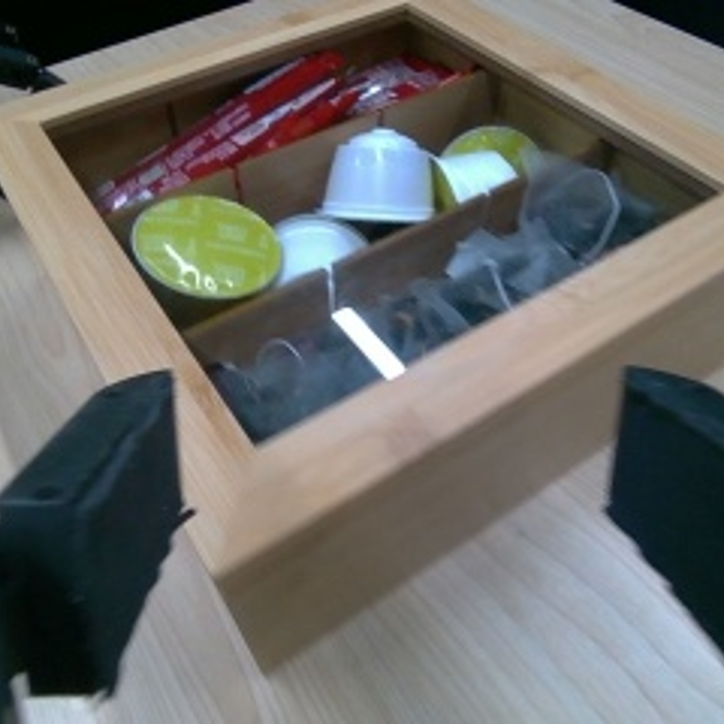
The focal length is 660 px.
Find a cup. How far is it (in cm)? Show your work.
Position in the image: (378, 179)
Opposite edges: (330, 174), (429, 174)
Size in pixels = 429 − 330 = 99 px
Physical size ≈ 4.0 cm
Distance = focal length × physical size ÷ size in pixels = 660 × 4.0 ÷ 99 = 26.7 cm
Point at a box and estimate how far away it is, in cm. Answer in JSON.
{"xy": [339, 505], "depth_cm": 15.6}
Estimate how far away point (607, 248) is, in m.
0.24
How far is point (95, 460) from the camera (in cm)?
7.4
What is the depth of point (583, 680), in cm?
20.5
